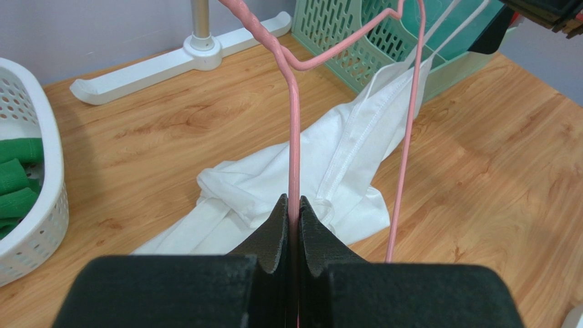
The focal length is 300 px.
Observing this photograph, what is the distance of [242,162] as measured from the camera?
1.151 ft

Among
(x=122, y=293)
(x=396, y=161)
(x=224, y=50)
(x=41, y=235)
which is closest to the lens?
(x=122, y=293)

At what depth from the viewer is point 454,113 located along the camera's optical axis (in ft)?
1.68

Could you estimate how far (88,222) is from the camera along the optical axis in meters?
0.31

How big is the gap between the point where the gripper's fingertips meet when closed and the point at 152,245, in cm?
20.0

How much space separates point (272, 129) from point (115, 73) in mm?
227

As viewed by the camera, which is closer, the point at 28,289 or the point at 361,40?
the point at 28,289

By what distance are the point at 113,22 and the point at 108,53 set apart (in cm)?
4.6

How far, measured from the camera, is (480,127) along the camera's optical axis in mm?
504

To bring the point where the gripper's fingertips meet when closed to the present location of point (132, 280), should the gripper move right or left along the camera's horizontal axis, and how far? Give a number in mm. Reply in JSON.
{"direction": "left", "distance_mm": 17}

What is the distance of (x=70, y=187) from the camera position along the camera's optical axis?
1.062 ft

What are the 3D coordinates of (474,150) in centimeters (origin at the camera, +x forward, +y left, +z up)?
(47.0, -28.6, 2.6)

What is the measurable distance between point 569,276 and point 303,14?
53.8 centimetres

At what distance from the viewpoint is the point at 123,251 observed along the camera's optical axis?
29.7cm

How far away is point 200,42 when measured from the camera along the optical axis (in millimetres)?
436

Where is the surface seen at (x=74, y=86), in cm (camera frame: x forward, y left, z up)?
(36.6, 27.6, 10.0)

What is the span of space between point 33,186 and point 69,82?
203mm

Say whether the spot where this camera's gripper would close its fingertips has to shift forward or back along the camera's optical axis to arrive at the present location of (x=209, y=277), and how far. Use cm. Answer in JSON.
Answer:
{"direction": "back", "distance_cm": 11.7}

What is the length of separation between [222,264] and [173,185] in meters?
0.34

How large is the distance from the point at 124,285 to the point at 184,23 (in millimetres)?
529

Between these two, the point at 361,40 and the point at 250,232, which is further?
the point at 361,40

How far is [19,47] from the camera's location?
354 mm

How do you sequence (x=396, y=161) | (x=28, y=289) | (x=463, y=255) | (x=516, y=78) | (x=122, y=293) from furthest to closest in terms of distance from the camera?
(x=516, y=78), (x=396, y=161), (x=463, y=255), (x=28, y=289), (x=122, y=293)

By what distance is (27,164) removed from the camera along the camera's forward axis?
0.985 ft

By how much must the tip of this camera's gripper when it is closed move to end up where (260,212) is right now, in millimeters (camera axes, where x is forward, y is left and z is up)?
(161, 36, -29)

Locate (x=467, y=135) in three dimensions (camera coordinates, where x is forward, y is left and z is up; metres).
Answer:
(0.487, -0.284, 0.052)

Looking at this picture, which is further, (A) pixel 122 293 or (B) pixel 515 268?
(B) pixel 515 268
